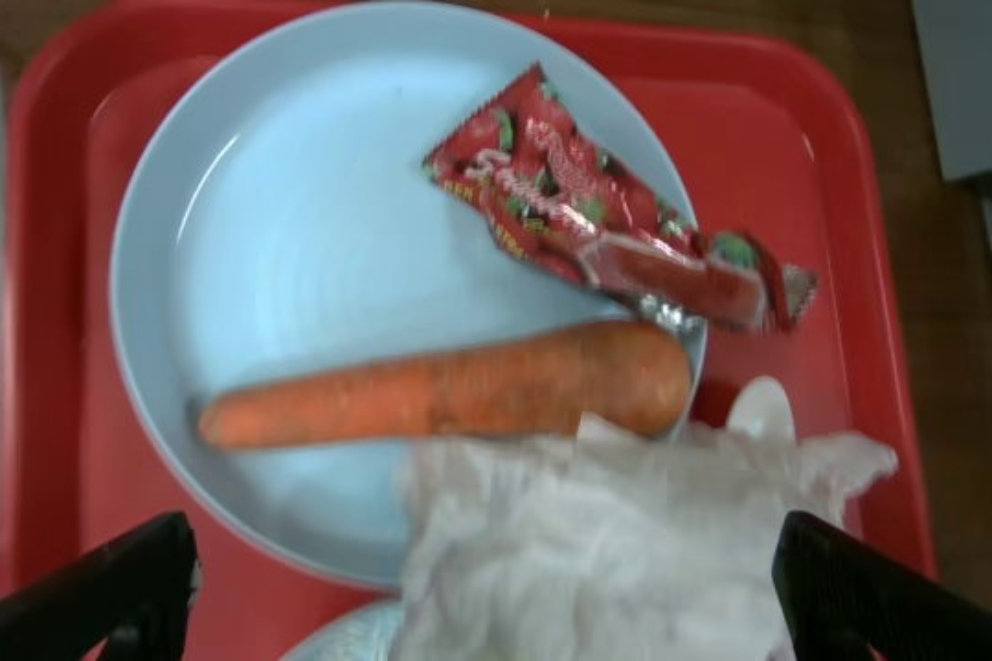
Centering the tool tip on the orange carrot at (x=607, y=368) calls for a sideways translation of 3.4 cm right.
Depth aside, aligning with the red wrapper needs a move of 3.1 cm right and 1.8 cm up.
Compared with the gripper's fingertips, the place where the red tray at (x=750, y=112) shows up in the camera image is higher.
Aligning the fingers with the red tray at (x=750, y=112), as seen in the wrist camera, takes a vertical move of 4.6 cm up.
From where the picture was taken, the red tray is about 24.3 cm away.
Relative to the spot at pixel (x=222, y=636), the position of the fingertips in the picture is higher.
